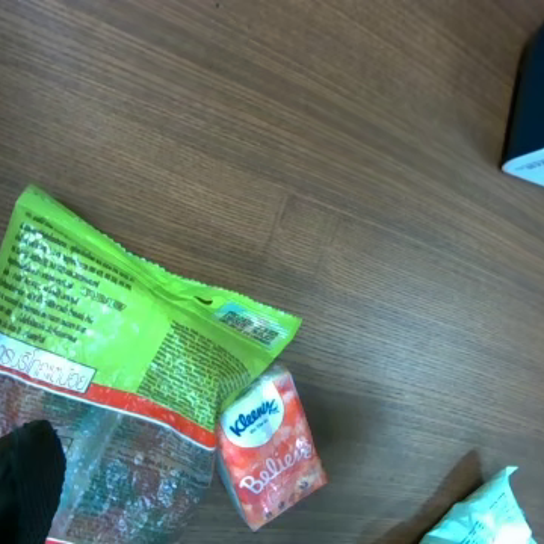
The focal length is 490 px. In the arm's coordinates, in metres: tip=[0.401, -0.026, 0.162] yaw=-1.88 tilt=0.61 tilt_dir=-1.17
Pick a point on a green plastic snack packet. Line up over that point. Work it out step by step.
Green plastic snack packet: at (112, 348)
Spot straight below the gripper: (162, 327)
Offset right in the picture ≈ -0.020 m
Offset up in the picture ≈ -0.009 m
Picture right, in the arm's axes = (cos(yaw), sin(yaw)) = (cos(-1.88), sin(-1.88)) = (-0.304, -0.953)
Picture up, in the arm's axes = (-sin(yaw), cos(yaw)) = (0.953, -0.304)
Move = offset right × picture right + offset up × picture up = -0.020 × (-0.304, -0.953) + (-0.009) × (0.953, -0.304) = (-0.002, 0.022) m
Goal = tip + move = (0.401, -0.026) + (-0.002, 0.022) = (0.399, -0.004) m
Length of the move = √((-0.002)² + 0.022²) = 0.022 m
Already lined up (within 0.02 m)? 0.022 ≥ 0.02, so no
